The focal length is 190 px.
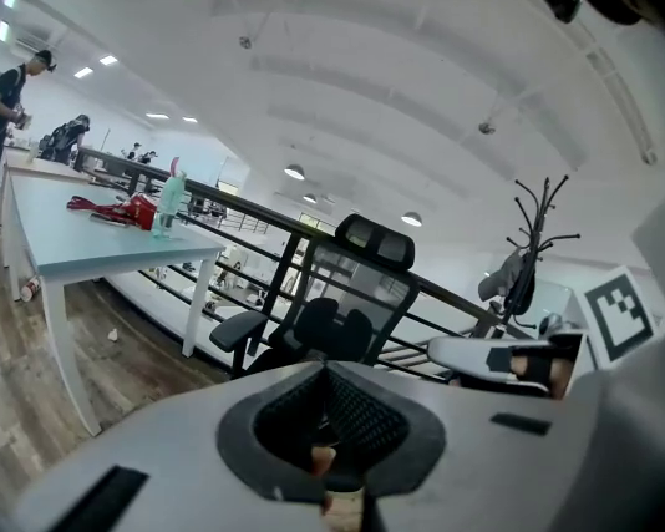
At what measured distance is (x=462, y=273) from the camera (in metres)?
3.94

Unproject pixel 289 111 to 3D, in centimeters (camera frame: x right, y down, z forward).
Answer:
(-87.0, -331.9, 329.4)

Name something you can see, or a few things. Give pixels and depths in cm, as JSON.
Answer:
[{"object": "chair", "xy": [338, 310], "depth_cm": 77.5}]

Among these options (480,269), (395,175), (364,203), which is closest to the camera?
(480,269)

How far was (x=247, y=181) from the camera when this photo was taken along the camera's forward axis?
176.59 inches

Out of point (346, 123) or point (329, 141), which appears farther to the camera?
point (329, 141)

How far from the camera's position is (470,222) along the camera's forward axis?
3.90 meters

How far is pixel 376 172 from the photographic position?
4.39 meters

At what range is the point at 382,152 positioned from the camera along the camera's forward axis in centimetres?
368.8

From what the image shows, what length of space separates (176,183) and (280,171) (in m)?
5.08

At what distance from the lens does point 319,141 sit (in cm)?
400.9

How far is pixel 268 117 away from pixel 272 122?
0.16 m

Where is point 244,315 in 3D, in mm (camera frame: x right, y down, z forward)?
(-284, 163, 562)

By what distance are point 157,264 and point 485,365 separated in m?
0.80

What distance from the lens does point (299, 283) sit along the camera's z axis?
0.79 metres

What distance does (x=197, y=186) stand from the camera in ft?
3.04

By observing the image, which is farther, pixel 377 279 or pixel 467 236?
pixel 467 236

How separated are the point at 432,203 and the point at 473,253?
156.7cm
